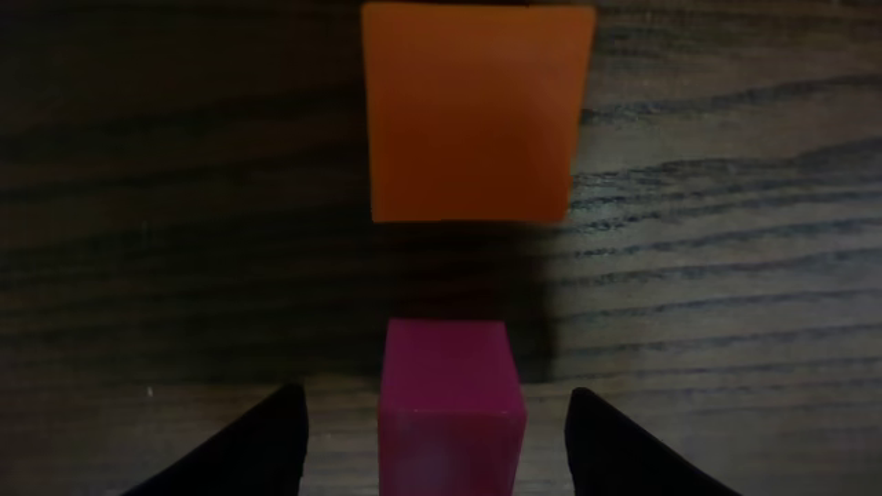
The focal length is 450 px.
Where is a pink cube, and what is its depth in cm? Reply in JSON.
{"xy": [451, 400], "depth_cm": 7.5}
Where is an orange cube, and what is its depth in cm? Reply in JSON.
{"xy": [470, 109], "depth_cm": 5.5}
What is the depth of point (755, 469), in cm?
12.2
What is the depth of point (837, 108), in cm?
7.9
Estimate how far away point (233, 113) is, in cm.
7.8
